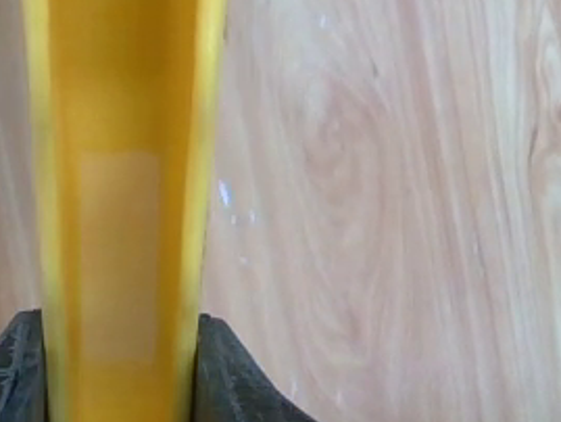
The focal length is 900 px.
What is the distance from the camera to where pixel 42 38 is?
97 millimetres

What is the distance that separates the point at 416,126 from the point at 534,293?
3.16 inches

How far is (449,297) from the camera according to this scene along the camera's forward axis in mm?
367

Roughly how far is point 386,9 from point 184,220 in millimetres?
273

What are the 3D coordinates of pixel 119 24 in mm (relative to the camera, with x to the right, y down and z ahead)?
(-18, -21, 101)

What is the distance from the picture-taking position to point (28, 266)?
34.0 cm

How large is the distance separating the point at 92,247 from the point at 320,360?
0.806ft

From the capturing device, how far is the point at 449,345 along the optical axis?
366mm

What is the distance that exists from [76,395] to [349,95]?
0.254 meters

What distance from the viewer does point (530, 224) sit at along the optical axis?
0.374 m

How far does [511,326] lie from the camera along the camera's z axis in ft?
1.215

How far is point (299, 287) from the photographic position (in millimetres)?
358

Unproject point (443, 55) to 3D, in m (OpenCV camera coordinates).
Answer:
(0.062, -0.061, 0.373)

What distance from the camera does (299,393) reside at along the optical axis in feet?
1.164

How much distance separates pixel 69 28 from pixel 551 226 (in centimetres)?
30.5

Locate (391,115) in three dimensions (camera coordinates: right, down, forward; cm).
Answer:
(4.1, -3.7, 36.8)

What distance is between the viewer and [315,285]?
35.9 centimetres
